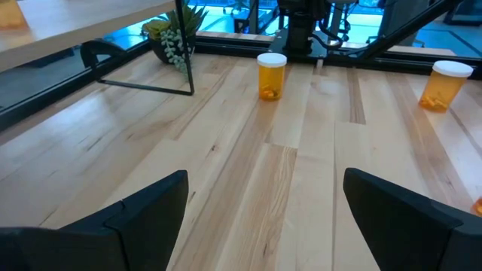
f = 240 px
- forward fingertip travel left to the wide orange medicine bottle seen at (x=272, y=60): 29.4 cm
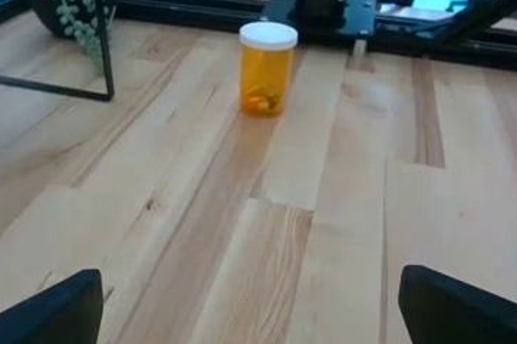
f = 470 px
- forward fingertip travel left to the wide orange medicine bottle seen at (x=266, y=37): 28.7 cm
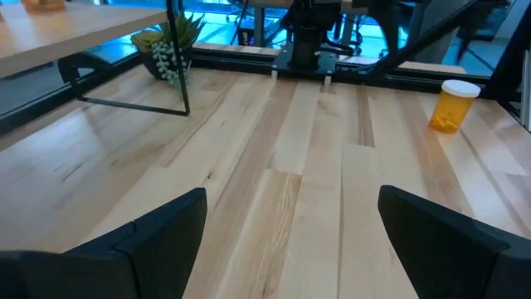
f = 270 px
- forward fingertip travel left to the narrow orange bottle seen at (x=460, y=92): 27.0 cm
